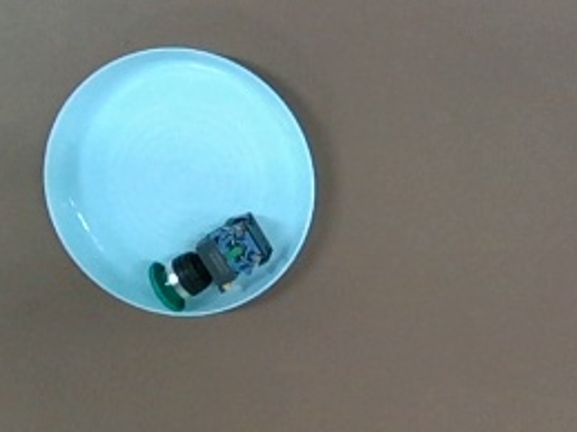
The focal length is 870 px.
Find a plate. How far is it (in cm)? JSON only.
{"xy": [172, 143], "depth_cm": 59.4}
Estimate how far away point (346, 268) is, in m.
0.61
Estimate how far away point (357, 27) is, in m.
0.58
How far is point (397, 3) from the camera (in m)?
0.58
